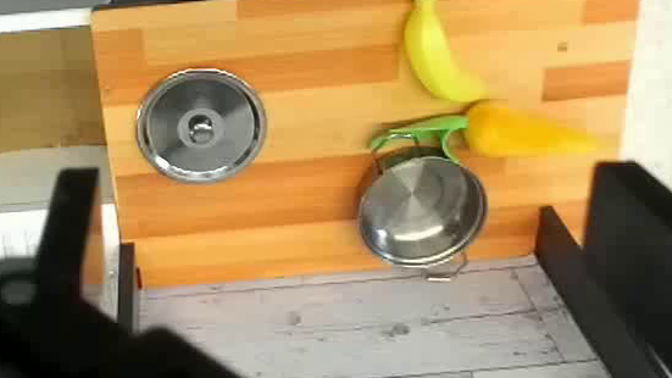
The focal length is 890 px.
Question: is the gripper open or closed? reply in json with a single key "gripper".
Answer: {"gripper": "open"}

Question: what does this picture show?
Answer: it's a view from above, past a black gripper, of a small metal pot, a lid and some toy-looking food on a wood-patterned surface.

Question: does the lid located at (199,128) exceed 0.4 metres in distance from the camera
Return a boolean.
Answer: true

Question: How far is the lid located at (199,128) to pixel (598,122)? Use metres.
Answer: 0.307

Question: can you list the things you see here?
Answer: there's a round metal lid, a small metal pot, a yellow banana, an orange carrot-like item with a green top, a wooden board and black gripper fingers.

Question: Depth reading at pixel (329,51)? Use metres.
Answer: 0.660

